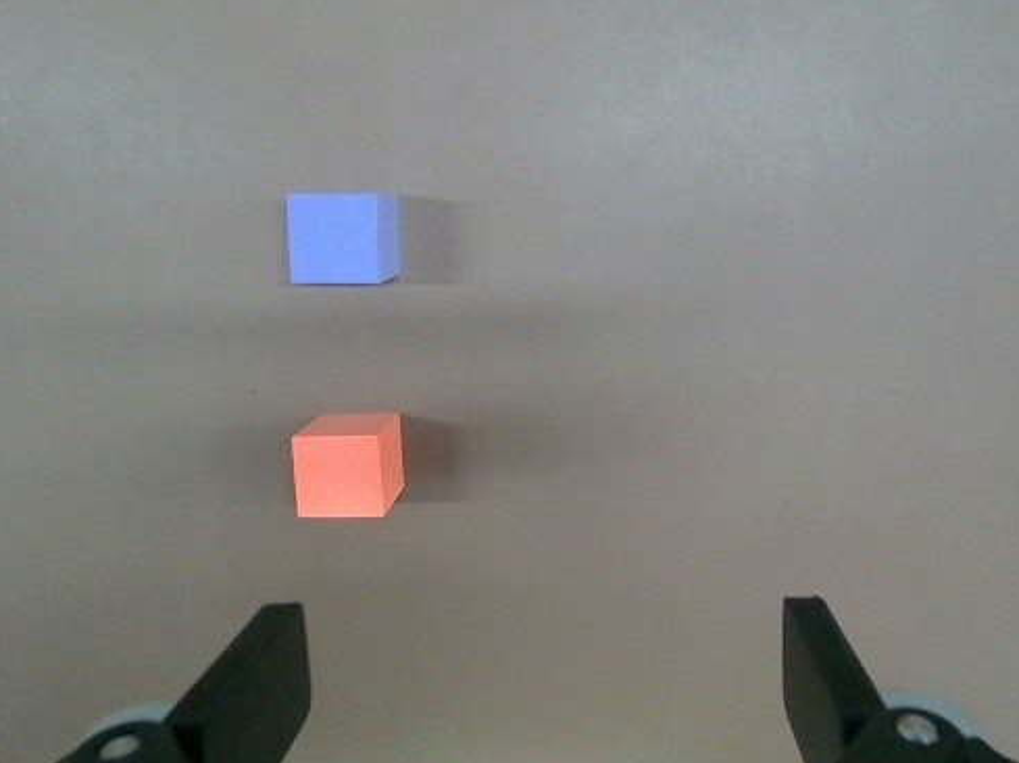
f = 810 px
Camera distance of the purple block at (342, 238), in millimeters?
~536 millimeters

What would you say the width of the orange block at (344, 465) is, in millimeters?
~80 millimeters

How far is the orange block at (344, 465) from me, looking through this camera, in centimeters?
~56.4 centimeters

